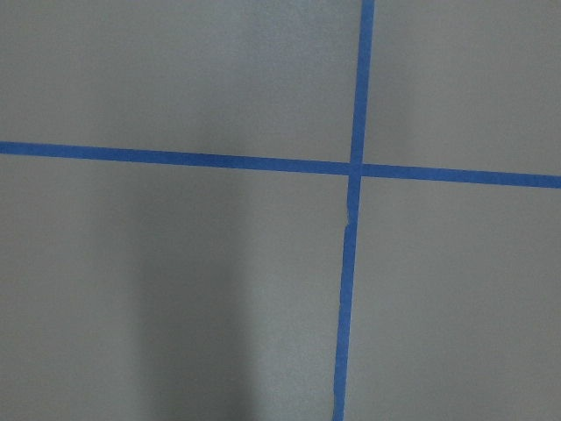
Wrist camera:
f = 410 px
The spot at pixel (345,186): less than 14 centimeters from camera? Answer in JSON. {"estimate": false}
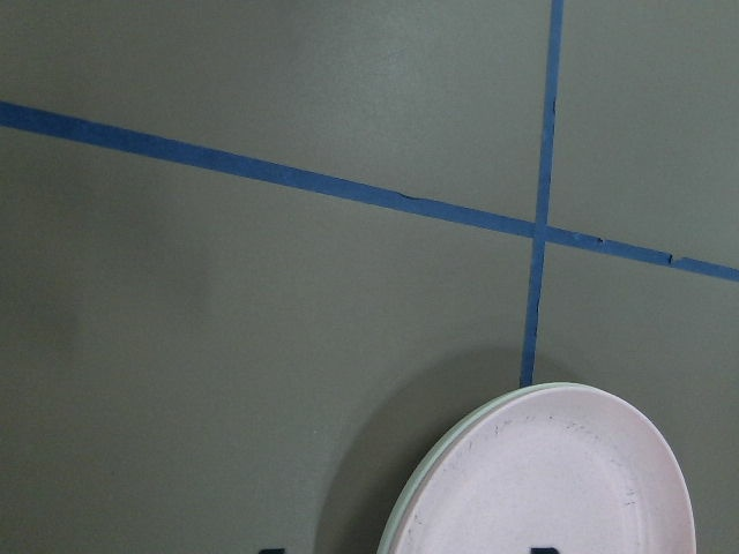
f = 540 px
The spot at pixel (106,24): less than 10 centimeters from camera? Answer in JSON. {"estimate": false}
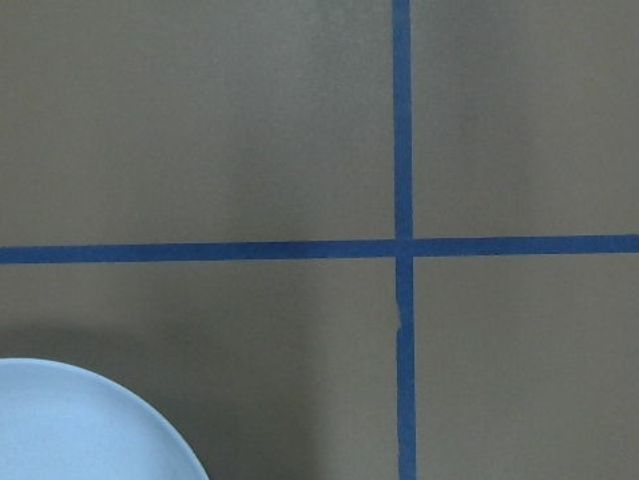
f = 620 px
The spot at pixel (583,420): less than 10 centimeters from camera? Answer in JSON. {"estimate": false}
